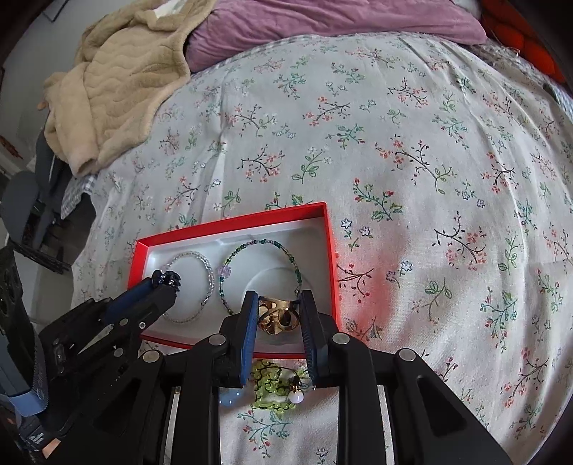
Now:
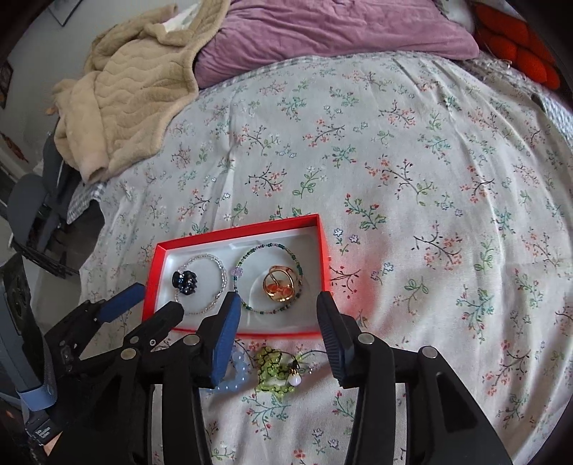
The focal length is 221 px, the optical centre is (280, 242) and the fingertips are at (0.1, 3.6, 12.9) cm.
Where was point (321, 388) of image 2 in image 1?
[326, 406]
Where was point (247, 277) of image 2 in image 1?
[238, 278]
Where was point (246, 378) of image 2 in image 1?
[241, 394]
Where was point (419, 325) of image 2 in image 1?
[440, 335]
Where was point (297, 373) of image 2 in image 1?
[299, 391]
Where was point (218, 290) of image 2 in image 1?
[205, 295]
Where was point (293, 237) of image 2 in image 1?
[292, 231]
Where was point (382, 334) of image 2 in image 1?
[399, 346]
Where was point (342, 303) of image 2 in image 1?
[352, 308]
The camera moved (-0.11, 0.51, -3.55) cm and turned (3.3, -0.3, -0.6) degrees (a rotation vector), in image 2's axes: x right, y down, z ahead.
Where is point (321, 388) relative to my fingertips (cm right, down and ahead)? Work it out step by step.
Match in image 1: (326, 406)
Lens distortion: too large to triangulate
Estimated depth ≈ 15.7 cm
Right of the camera ≈ 3.4 cm
Down from the camera ≈ 12.5 cm
From the fingertips = (right, down, depth) - fingertips = (3.4, 12.5, 15.7) - (0.1, 3.6, 12.9) = (3.3, 8.9, 2.8) cm
Would closing now pinch that exact spot? no
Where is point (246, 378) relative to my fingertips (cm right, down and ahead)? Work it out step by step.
Match in image 1: (241, 394)
Lens distortion: too large to triangulate
Estimated depth ≈ 18.2 cm
Right of the camera ≈ -3.3 cm
Down from the camera ≈ 13.2 cm
From the fingertips = (right, down, depth) - fingertips = (-3.3, 13.2, 18.2) - (0.1, 3.6, 12.9) = (-3.4, 9.6, 5.3) cm
Would closing now pinch that exact spot? no
